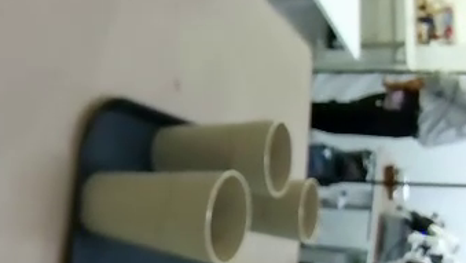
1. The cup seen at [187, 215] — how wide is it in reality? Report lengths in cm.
7.4 cm.
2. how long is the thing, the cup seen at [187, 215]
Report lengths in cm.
17.1 cm.
